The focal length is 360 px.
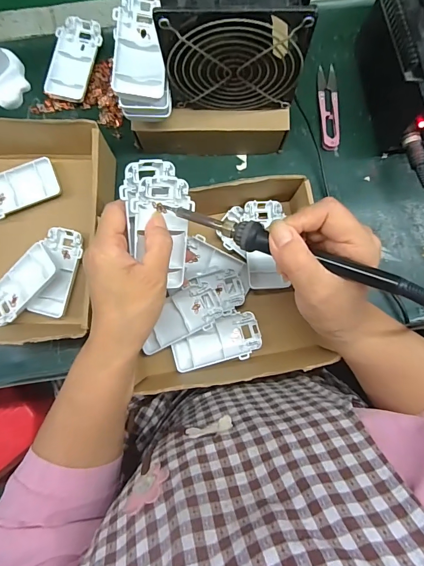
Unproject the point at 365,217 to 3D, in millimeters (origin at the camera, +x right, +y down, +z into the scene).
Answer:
(178, -76, 421)

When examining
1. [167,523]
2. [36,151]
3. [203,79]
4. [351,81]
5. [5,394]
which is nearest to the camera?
[167,523]

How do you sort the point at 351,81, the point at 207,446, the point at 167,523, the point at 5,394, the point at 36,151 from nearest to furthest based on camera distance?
1. the point at 167,523
2. the point at 207,446
3. the point at 36,151
4. the point at 351,81
5. the point at 5,394

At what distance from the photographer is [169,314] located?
1.249ft

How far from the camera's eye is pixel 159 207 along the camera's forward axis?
0.308 metres

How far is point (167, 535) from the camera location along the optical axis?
23.5 centimetres

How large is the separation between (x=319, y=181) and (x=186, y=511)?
0.355 meters

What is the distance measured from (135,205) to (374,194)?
28.5cm

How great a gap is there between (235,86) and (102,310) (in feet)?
0.773

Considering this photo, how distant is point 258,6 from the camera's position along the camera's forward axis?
0.260 metres

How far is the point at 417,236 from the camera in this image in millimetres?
417

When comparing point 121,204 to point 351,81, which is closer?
point 121,204

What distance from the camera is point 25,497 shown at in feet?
1.015

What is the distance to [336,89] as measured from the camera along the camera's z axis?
42.9 centimetres

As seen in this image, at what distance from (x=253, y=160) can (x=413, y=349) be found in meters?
0.262

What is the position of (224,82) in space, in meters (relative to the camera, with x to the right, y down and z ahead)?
(0.011, -0.183, 0.331)

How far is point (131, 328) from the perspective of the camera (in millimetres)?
283

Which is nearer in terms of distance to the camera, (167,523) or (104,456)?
(167,523)

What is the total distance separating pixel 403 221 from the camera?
0.417 metres

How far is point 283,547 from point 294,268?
0.550ft

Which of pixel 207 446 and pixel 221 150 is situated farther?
pixel 221 150

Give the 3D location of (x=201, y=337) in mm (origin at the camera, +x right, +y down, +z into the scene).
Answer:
(-11, 61, 403)

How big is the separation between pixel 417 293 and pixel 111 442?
0.282 meters
